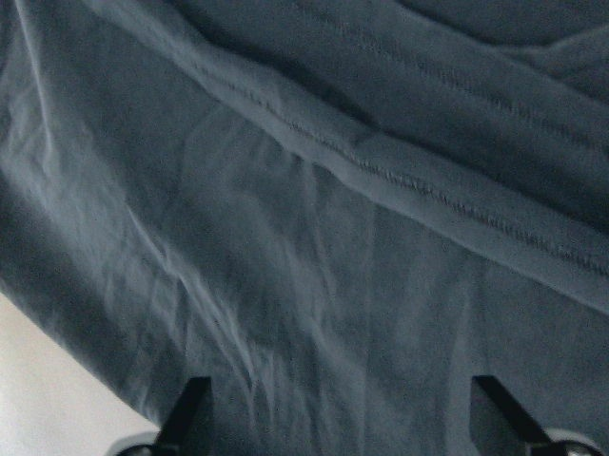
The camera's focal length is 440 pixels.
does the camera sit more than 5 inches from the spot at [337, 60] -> yes
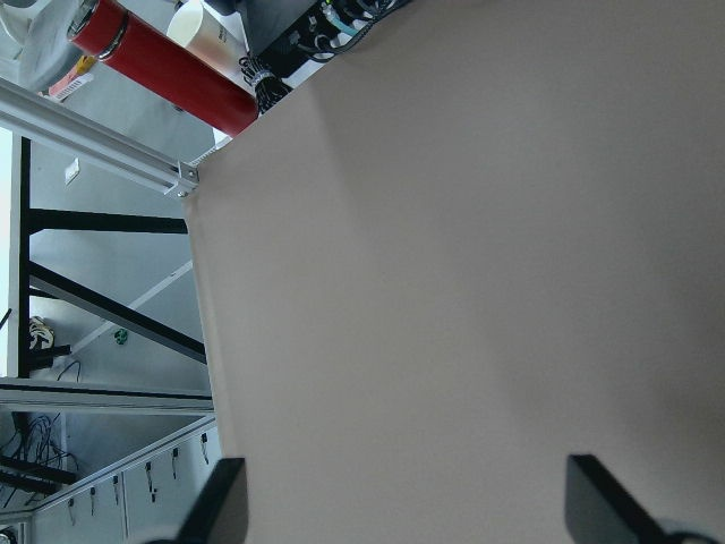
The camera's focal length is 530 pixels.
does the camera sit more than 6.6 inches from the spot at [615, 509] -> no
